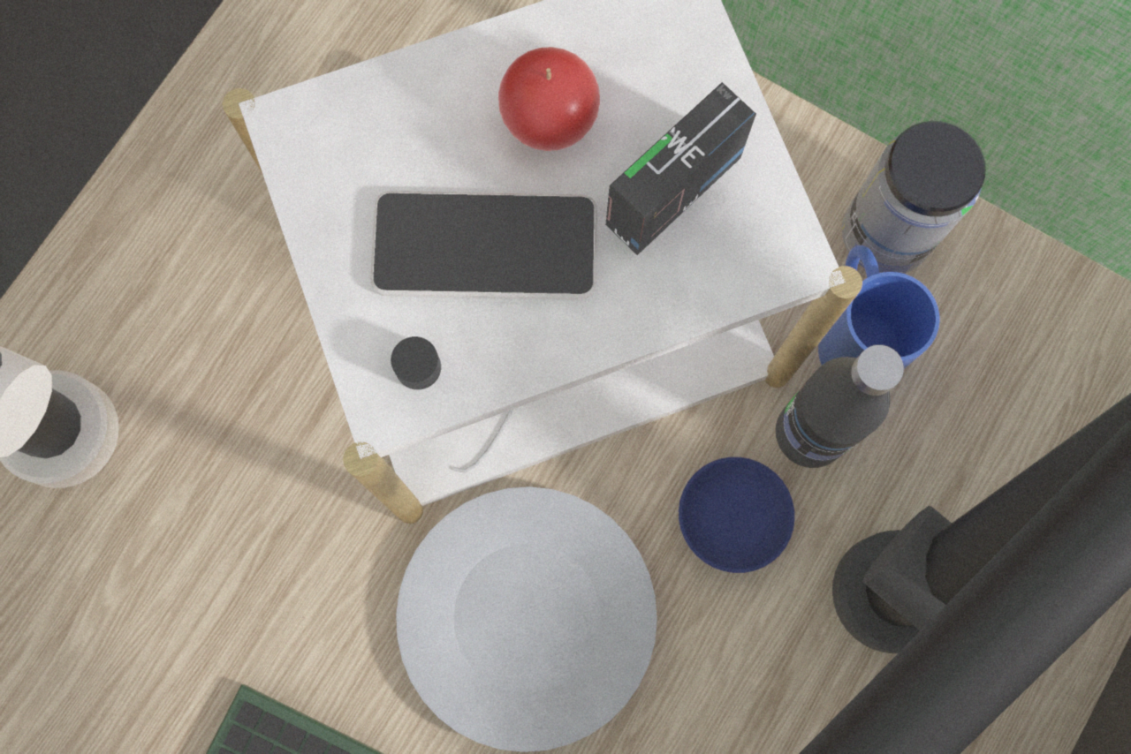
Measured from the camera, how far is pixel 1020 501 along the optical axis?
74.6 centimetres

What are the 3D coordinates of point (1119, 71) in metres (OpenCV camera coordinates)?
(0.555, -0.306, 1.269)

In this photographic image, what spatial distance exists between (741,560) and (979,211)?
368mm

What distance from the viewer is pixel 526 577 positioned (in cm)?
101.4

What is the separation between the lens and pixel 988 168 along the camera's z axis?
5.139 ft

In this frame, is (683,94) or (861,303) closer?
(683,94)

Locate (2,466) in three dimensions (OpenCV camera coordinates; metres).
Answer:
(-0.461, 0.073, 1.037)

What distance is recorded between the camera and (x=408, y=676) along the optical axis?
100.1 centimetres

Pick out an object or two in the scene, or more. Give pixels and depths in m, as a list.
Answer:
- cylinder (415, 363): 0.766 m
- jar (915, 195): 0.930 m

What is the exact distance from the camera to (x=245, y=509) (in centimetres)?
103.0

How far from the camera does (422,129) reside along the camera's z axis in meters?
0.823

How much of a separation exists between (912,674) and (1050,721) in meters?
0.438

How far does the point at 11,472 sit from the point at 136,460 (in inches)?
3.70

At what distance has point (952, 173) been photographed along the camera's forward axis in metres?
0.934

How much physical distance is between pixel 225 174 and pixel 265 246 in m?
0.076

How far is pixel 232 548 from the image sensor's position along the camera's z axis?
102.3 centimetres

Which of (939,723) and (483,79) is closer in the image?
(939,723)

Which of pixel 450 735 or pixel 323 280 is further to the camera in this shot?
pixel 450 735
